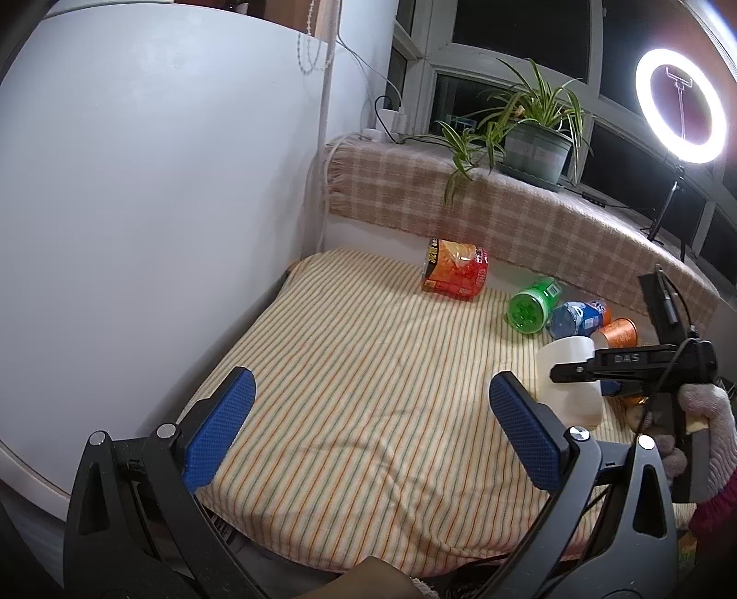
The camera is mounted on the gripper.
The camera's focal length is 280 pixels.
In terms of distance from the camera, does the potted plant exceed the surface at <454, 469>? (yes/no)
Yes

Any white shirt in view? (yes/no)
No

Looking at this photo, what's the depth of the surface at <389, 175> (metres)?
About 0.450 m

